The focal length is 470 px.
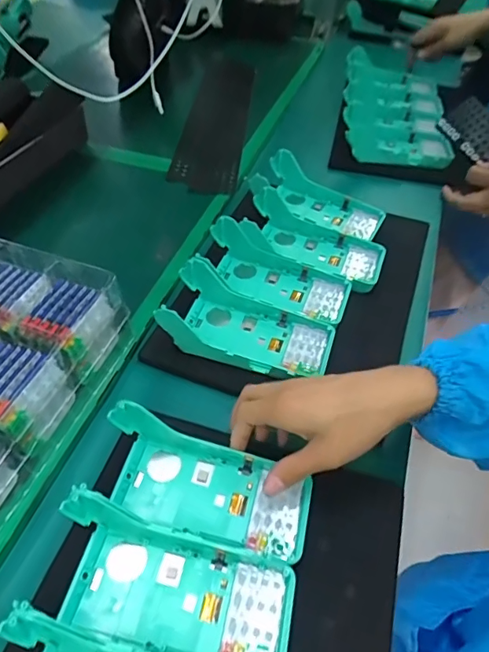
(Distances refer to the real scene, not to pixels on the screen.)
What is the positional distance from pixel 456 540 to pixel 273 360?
897 mm

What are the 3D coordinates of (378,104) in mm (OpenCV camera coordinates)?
(239, -395, 839)

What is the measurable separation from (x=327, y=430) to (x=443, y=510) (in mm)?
921

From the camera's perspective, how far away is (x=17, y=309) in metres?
0.429

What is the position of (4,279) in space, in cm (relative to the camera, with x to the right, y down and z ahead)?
(-22.7, -4.4, 44.5)

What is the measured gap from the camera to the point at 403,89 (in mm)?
910

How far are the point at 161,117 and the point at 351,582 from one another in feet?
2.327

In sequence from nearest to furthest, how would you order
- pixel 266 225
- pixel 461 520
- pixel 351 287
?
pixel 351 287, pixel 266 225, pixel 461 520

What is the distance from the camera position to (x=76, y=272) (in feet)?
1.456

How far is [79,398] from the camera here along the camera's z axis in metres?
0.424

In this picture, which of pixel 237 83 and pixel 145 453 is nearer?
pixel 145 453

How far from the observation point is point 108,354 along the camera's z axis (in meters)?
0.461

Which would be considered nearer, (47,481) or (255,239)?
(47,481)

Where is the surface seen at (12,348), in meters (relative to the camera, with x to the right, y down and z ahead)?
(-0.195, 0.019, 0.395)

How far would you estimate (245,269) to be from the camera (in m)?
0.553

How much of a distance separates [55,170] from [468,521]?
1.106 m

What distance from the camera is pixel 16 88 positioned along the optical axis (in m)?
0.718

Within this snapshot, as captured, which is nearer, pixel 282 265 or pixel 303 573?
pixel 303 573

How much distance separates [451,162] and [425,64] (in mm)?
412

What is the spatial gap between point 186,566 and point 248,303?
26.2 cm

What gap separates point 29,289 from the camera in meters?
0.441

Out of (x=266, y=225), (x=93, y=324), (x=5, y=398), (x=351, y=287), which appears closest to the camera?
(x=5, y=398)

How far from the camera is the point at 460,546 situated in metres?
1.082
